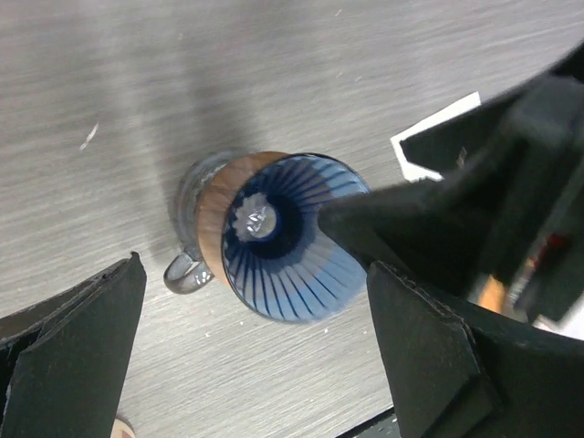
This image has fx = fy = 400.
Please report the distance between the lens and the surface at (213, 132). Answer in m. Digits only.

0.347

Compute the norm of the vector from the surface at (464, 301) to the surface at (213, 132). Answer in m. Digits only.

0.288

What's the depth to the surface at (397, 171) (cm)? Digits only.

43.3

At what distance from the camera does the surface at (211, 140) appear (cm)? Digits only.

34.7

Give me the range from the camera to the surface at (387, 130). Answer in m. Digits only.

0.420

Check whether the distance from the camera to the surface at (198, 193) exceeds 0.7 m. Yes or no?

No

